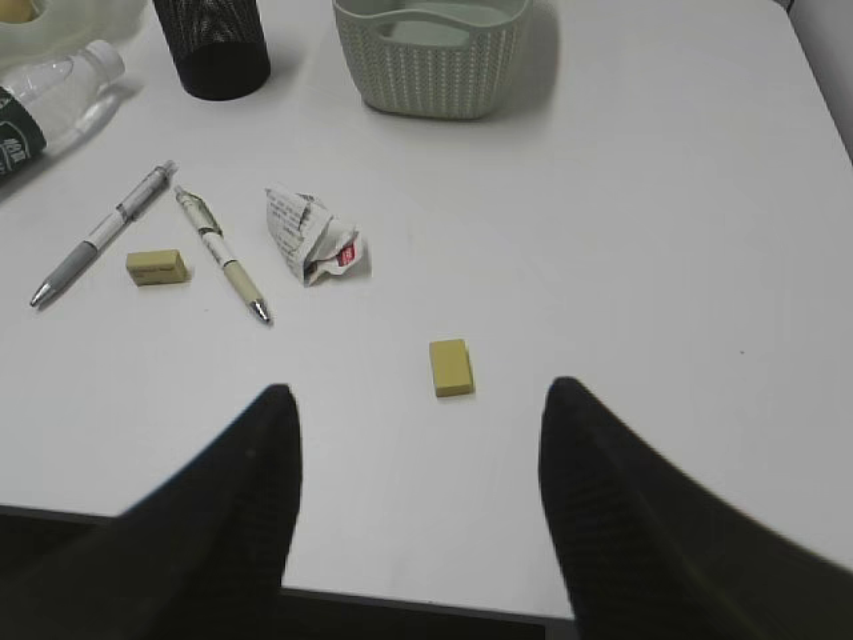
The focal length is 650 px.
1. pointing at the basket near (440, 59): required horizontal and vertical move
Right 2.1 cm, up 3.2 cm
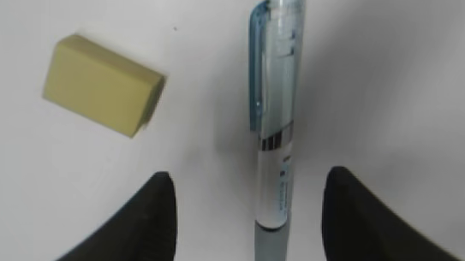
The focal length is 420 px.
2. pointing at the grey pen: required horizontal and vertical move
Right 0.7 cm, up 4.8 cm
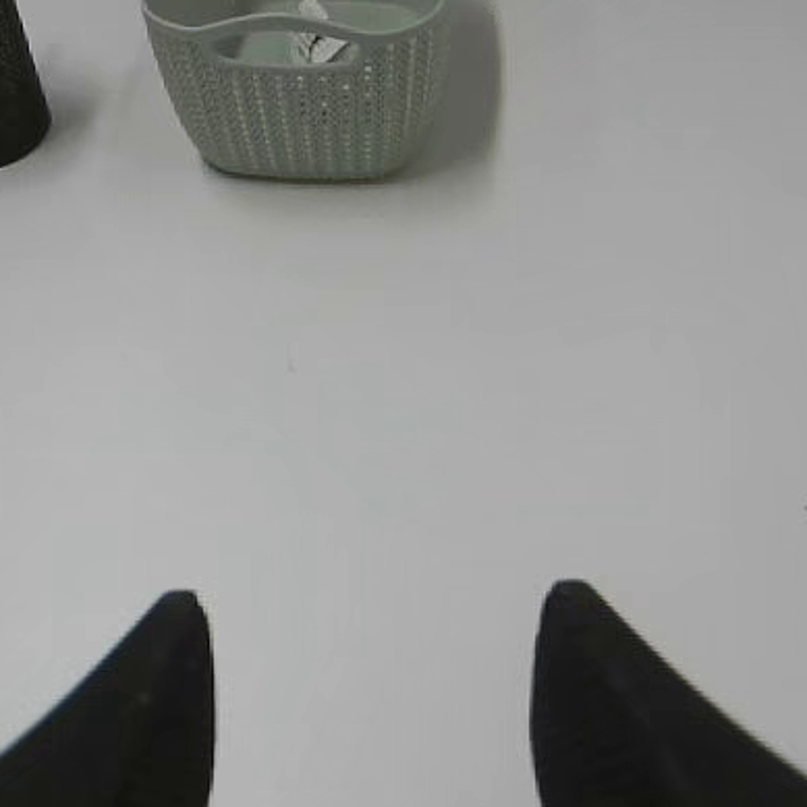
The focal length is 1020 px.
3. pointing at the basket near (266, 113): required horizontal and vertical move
Left 4.6 cm, up 2.0 cm
